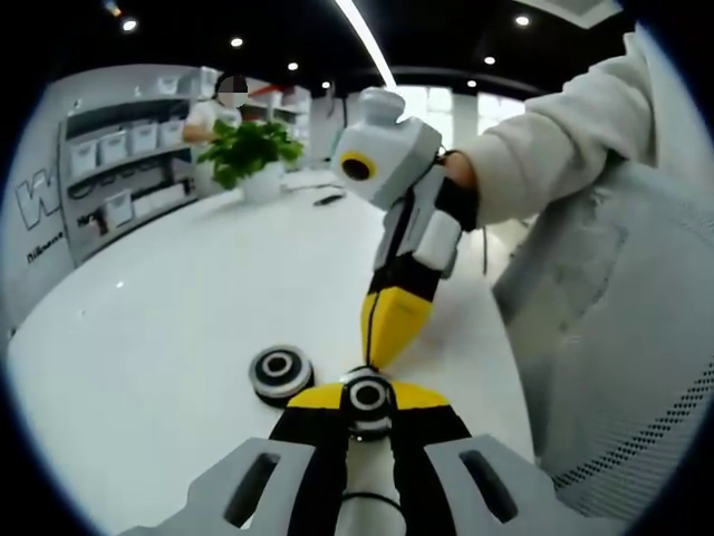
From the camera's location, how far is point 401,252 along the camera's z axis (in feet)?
0.476

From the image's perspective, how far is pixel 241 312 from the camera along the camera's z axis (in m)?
0.215

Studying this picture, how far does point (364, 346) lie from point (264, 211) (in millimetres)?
558

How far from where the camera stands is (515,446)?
9.2 centimetres

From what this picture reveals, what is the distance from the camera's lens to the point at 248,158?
597mm

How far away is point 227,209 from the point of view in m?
0.697

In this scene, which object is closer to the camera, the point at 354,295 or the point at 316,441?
the point at 316,441

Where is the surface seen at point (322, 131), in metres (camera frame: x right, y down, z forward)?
(-0.901, -3.155, 4.500)

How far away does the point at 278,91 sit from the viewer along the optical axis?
292.4 cm

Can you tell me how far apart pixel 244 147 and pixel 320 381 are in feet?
2.318

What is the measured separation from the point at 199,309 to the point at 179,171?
290.3cm

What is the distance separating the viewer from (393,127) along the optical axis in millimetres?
147

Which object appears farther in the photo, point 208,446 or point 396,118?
point 396,118

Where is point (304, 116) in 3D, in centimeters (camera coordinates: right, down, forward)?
(-115.0, -302.9, 373.1)

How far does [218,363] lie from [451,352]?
185 millimetres

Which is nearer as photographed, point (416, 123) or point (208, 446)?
point (208, 446)

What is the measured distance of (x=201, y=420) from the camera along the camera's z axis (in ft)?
0.358

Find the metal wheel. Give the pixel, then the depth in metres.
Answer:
(368, 395), 0.120 metres
